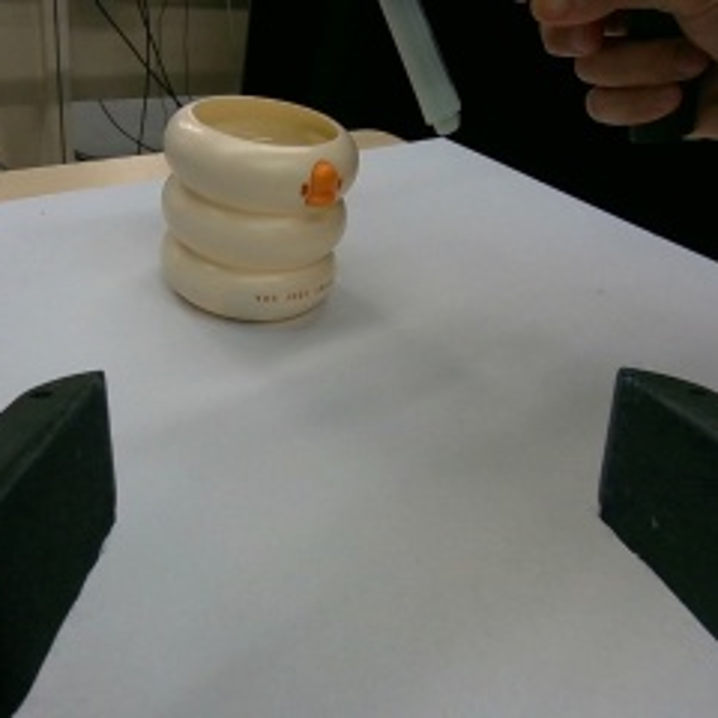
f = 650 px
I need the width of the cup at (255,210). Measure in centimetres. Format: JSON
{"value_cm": 9.6}
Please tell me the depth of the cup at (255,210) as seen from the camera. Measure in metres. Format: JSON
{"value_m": 0.320}
